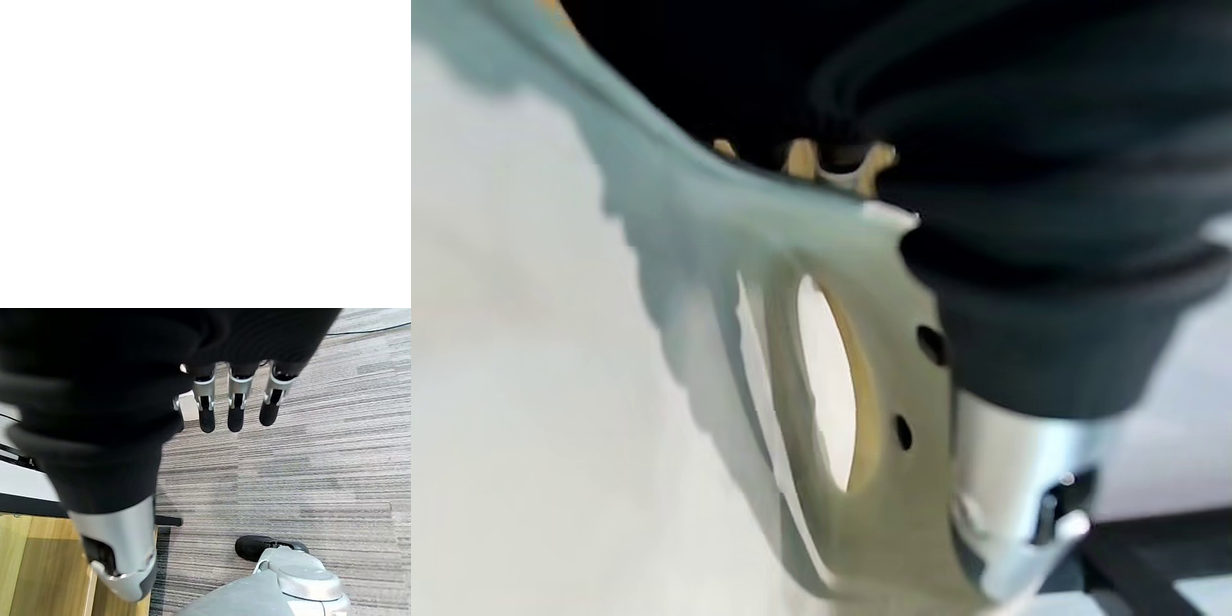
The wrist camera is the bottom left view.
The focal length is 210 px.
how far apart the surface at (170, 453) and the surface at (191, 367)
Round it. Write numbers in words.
Sixty-nine centimetres
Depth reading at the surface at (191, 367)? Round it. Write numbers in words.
Seven centimetres
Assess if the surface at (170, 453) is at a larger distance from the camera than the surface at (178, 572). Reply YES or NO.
YES
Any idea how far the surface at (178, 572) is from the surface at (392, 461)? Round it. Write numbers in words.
Sixty-five centimetres
